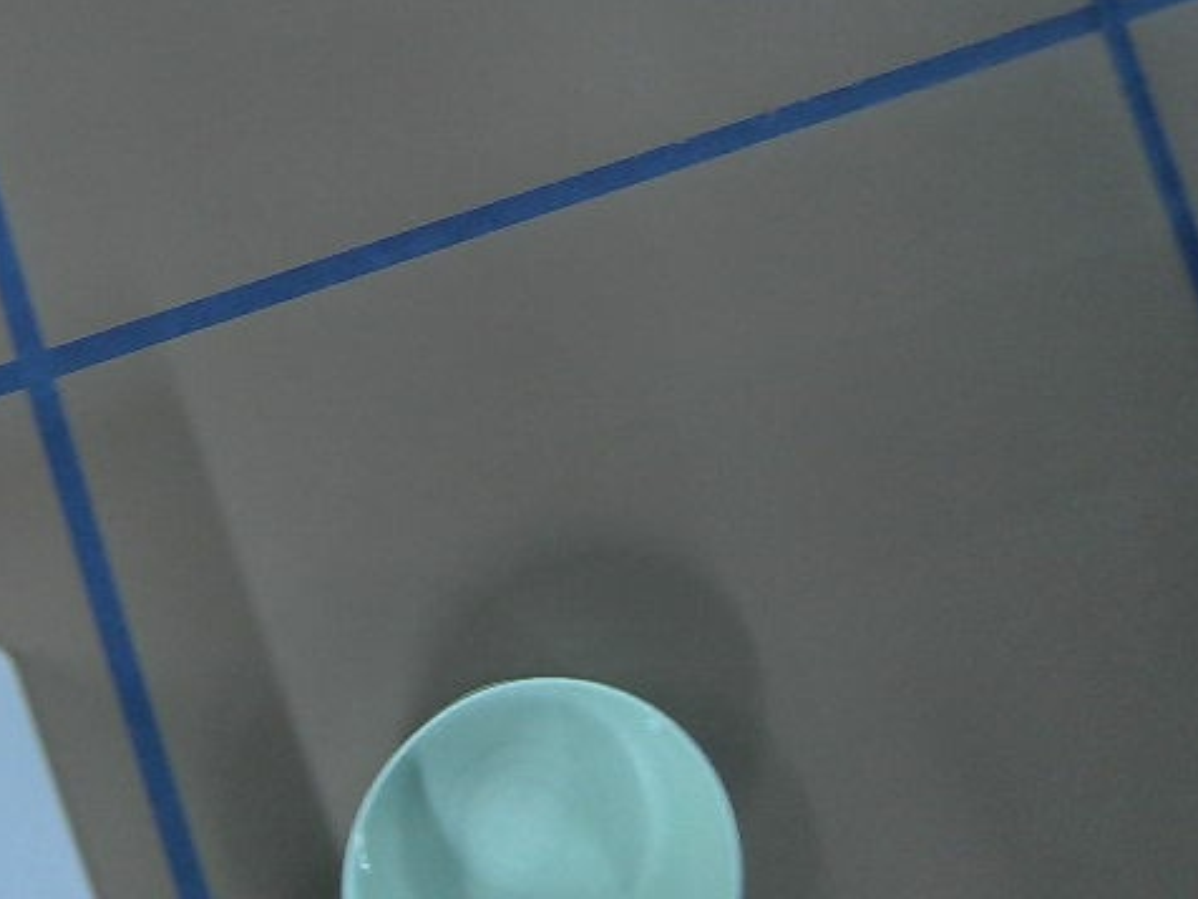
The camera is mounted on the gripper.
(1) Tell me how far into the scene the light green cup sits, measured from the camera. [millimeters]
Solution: 390 mm
